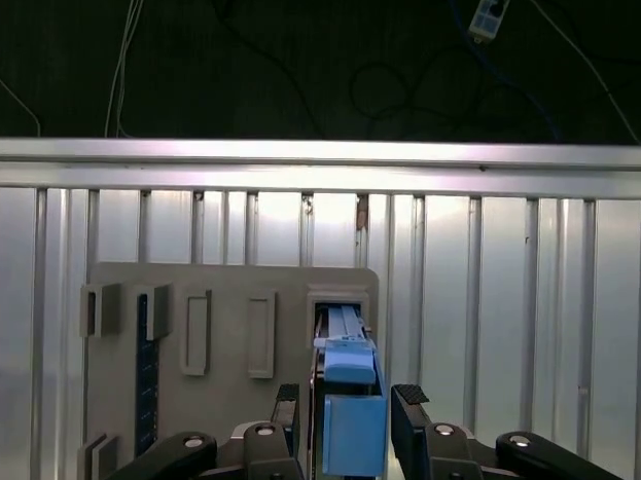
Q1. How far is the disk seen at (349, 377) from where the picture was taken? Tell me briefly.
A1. Roughly 13.1 centimetres.

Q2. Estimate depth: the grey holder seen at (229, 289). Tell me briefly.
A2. Depth: 28.8 centimetres.

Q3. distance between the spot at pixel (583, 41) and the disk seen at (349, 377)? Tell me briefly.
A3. Straight line: 134.0 centimetres.

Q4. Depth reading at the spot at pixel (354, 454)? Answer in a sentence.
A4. The spot at pixel (354, 454) sits about 13.3 centimetres away.

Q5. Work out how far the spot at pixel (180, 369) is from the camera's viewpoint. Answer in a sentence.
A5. It's roughly 28.6 centimetres from the lens.

